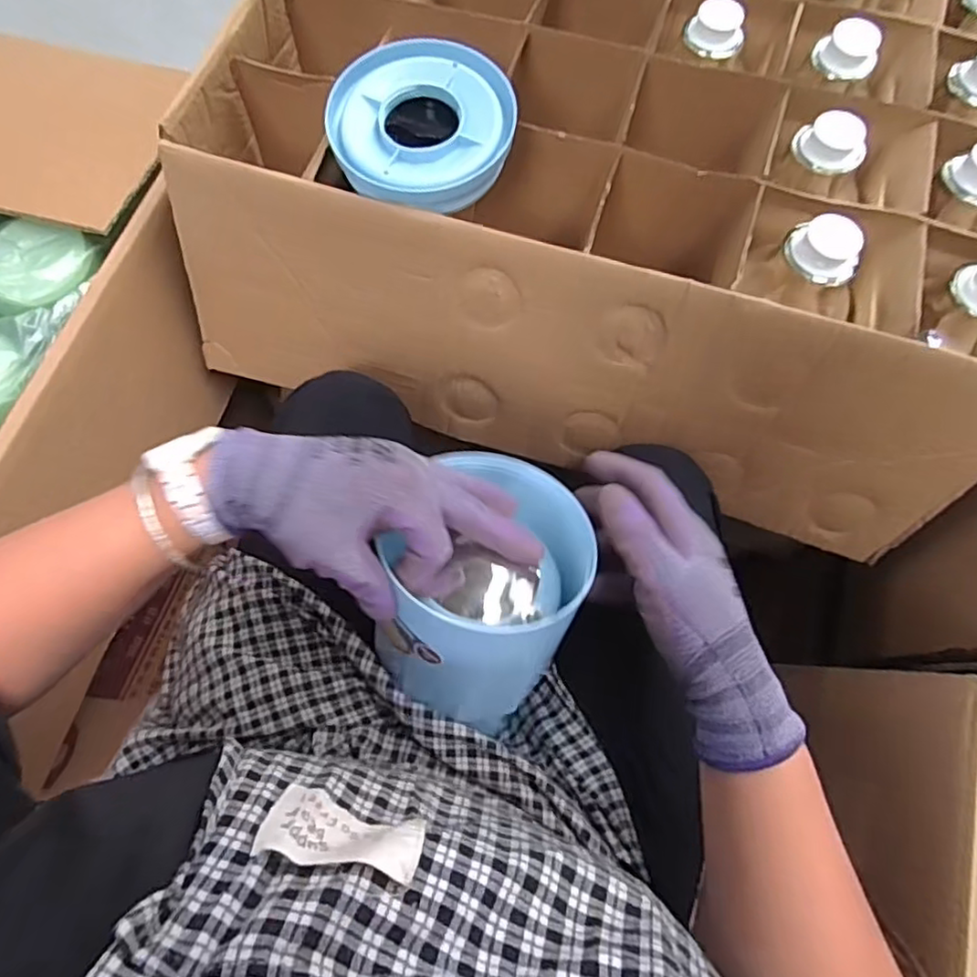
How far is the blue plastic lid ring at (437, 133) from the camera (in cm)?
47.9
